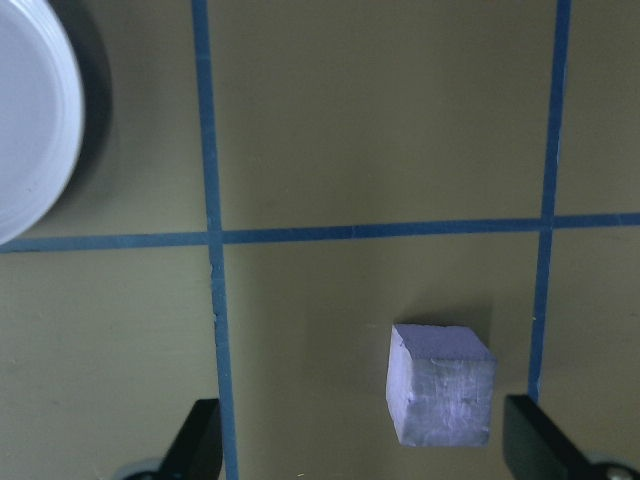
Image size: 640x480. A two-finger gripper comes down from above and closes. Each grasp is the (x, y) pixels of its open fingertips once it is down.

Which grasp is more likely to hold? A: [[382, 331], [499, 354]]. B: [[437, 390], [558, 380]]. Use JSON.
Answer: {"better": "A", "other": "finger_hits_object"}

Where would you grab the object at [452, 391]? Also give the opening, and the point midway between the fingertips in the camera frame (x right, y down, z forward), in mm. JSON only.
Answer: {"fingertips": [[378, 401], [496, 353]], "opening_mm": 90, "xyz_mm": [78, 99, 325]}

